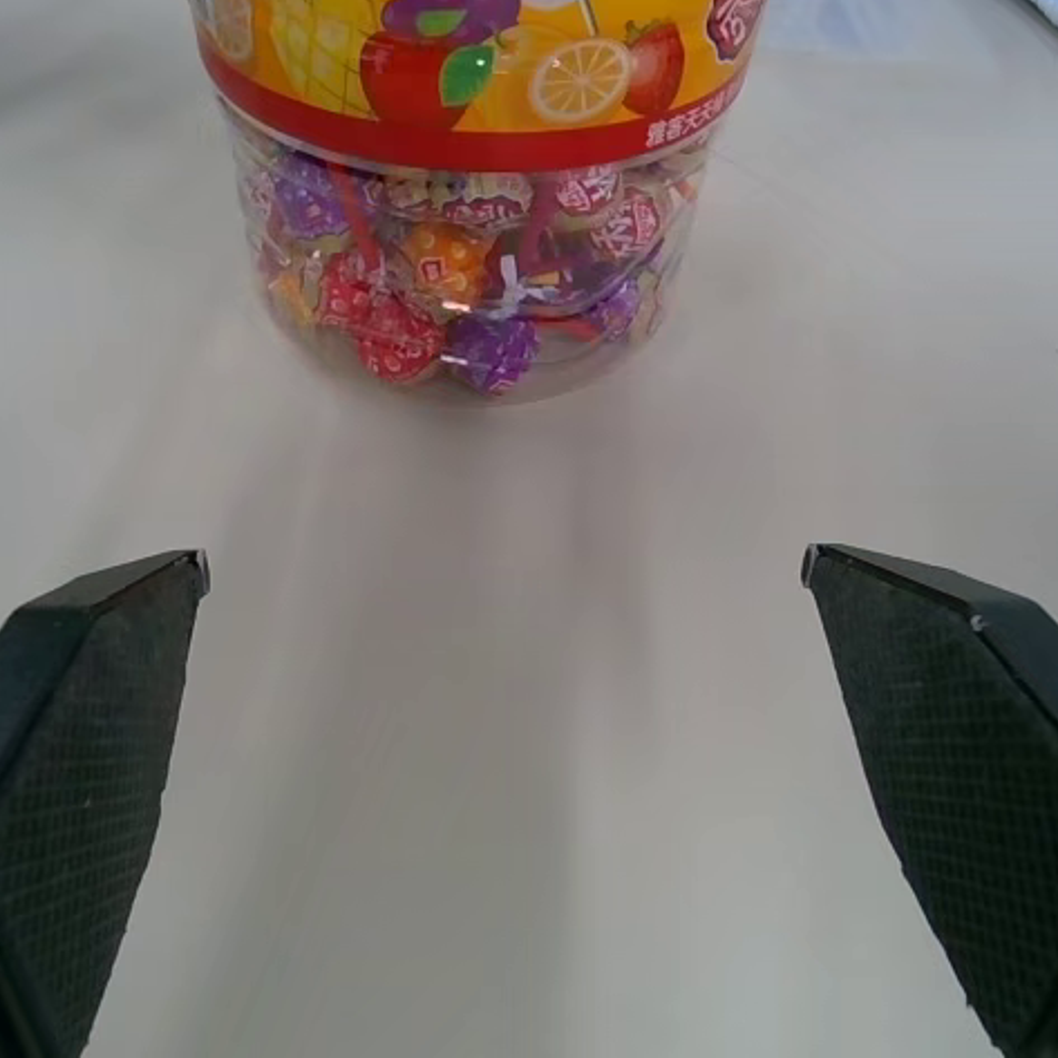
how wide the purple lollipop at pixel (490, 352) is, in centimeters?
I'd estimate 2.1cm.
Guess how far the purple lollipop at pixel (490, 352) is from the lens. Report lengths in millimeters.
Its depth is about 214mm.
